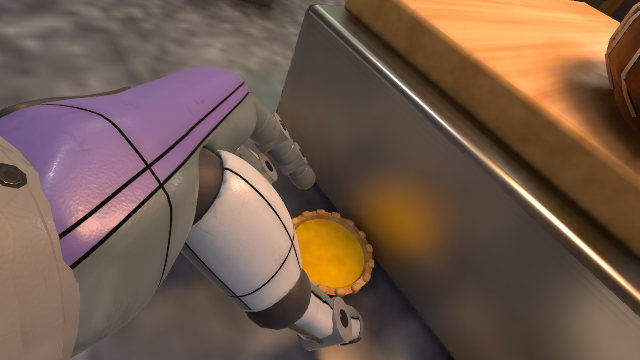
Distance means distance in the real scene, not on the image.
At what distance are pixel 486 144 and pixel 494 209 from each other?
0.030 m

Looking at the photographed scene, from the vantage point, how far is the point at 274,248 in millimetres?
96

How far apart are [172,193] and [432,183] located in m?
0.132

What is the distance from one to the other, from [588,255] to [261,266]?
121 mm

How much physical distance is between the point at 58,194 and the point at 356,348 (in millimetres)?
164

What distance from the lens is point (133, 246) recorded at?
62mm

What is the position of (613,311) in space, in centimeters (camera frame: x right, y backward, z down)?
(10.5, -12.7, 4.7)

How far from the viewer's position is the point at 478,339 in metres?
0.175

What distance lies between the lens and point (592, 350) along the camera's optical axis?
13.6 centimetres

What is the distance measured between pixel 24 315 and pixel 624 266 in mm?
174

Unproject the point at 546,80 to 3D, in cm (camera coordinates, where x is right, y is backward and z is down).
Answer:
(10.8, -17.0, -4.8)

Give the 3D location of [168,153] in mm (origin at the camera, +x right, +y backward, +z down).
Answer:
(-31, -74, -5)

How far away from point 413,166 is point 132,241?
0.143 m

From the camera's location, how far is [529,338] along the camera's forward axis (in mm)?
154

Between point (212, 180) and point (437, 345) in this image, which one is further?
point (437, 345)

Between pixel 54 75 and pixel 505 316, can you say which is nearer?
pixel 505 316

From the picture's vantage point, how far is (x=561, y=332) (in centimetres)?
14.3

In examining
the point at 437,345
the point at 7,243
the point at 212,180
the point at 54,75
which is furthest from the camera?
the point at 54,75

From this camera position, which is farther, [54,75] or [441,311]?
[54,75]

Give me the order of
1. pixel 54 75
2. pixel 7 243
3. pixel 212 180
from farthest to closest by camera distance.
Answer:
pixel 54 75 → pixel 212 180 → pixel 7 243

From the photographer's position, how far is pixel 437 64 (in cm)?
17.6

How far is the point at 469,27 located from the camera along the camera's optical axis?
0.618ft

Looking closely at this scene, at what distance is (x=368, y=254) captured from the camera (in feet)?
0.668
